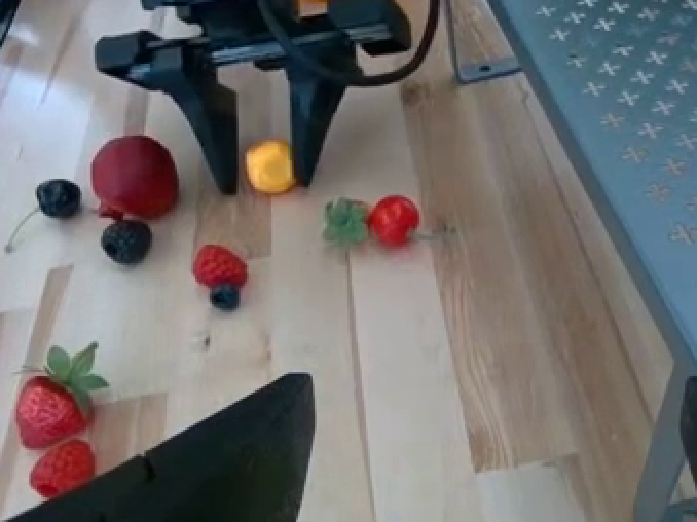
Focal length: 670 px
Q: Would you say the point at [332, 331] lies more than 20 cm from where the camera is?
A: yes
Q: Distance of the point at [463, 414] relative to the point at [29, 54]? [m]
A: 0.487 m
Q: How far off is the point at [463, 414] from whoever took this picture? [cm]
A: 28.4 cm
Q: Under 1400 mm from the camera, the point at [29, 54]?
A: yes
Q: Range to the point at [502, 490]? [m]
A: 0.258 m
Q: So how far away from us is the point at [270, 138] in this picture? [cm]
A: 44.2 cm
